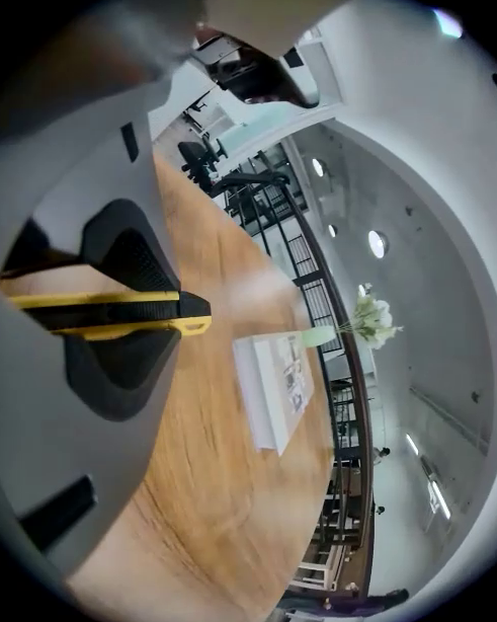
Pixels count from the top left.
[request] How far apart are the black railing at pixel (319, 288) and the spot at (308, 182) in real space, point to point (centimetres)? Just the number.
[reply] 439
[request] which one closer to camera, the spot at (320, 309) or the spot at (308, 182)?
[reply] spot at (308, 182)
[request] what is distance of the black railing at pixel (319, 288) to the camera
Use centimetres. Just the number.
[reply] 667
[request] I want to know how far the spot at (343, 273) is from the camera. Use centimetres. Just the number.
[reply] 594
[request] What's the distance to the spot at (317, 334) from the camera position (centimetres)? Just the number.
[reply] 43
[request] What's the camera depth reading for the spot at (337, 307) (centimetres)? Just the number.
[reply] 92
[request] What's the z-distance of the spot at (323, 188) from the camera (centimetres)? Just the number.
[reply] 389
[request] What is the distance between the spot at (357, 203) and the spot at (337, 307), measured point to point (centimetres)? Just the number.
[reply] 533
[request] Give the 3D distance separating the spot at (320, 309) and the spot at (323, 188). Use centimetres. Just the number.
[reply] 484
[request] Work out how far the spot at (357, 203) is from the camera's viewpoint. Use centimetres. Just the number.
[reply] 371
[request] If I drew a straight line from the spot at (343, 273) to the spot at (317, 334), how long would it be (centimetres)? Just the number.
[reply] 697
